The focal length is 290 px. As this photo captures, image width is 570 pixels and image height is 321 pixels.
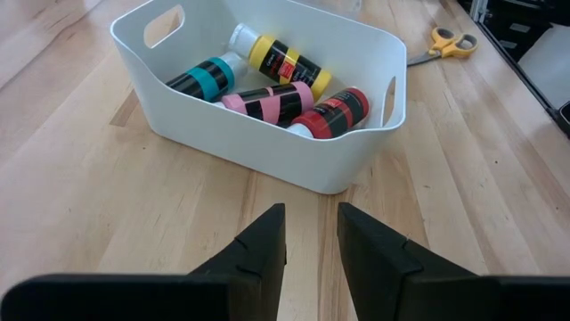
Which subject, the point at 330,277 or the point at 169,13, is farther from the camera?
the point at 169,13

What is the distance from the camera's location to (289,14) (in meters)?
0.26

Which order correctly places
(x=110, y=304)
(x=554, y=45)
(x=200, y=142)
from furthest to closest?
(x=554, y=45) → (x=200, y=142) → (x=110, y=304)

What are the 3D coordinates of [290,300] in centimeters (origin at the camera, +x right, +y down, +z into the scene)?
(0.2, 8.2, 17.2)

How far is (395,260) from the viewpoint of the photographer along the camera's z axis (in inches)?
2.54

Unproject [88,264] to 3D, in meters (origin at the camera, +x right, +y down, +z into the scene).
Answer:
(-0.115, 0.058, 0.165)

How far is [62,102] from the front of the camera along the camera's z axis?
0.24 meters

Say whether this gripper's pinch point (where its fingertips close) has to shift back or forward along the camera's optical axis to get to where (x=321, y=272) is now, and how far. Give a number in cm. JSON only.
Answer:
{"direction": "forward", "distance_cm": 7.7}

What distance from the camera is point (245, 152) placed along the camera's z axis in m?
0.21

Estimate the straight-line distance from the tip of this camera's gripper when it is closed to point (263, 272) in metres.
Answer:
0.05

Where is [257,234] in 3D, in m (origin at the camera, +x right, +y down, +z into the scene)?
(-0.008, 0.019, 0.077)

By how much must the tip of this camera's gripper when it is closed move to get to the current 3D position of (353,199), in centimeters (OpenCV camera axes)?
(4.2, 0.9, 11.9)

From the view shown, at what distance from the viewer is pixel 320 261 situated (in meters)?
0.19

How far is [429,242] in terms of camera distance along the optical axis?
216 mm

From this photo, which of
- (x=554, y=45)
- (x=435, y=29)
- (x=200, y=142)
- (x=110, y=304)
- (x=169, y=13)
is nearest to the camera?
(x=110, y=304)

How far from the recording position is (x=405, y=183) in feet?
0.82

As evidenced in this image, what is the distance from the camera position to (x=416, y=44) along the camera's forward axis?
17.18 inches

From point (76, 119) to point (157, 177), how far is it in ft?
0.30

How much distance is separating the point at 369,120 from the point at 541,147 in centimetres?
22.3

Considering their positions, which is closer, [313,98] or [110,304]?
[110,304]

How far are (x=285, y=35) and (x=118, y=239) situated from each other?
218 mm

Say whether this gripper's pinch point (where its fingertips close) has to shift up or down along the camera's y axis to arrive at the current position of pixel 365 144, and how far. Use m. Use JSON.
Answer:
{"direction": "up", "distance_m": 0.030}

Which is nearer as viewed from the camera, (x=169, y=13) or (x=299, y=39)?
(x=299, y=39)

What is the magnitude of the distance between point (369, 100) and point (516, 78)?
0.31 m

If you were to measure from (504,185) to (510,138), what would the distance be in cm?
8.4

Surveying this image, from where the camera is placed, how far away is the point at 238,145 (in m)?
0.21

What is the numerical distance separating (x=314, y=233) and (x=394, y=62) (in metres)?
0.15
